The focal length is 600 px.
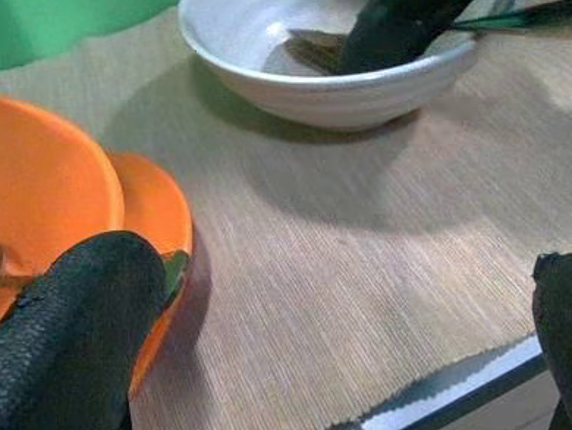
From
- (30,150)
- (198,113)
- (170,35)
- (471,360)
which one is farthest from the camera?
(170,35)

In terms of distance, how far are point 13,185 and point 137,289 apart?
0.177 metres

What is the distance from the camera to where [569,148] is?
0.257 metres

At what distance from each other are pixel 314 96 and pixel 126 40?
20.0 cm

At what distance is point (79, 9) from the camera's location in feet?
1.252

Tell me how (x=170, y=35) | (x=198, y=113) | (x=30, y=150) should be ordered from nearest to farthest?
(x=30, y=150) → (x=198, y=113) → (x=170, y=35)

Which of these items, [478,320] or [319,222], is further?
[319,222]

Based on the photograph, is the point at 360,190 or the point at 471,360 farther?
the point at 360,190

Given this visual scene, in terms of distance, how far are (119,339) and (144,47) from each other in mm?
327

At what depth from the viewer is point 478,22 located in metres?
0.230

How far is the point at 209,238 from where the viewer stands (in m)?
0.256

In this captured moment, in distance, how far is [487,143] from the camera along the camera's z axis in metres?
0.267

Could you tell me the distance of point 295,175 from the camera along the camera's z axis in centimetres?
27.4

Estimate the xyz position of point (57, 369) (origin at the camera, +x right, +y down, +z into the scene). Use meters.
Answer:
(-0.025, 0.017, 0.065)

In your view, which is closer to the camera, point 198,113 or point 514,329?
point 514,329

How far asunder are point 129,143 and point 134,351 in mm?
238

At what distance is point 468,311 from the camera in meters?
0.210

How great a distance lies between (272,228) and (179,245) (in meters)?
0.043

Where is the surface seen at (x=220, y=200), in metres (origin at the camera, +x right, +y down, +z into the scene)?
(-0.029, -0.007, 0.271)

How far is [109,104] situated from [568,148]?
0.241m

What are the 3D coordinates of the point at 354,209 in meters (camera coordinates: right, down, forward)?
(0.029, -0.002, 0.253)

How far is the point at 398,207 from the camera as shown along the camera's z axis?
0.250 meters

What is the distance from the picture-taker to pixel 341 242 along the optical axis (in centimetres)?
24.2
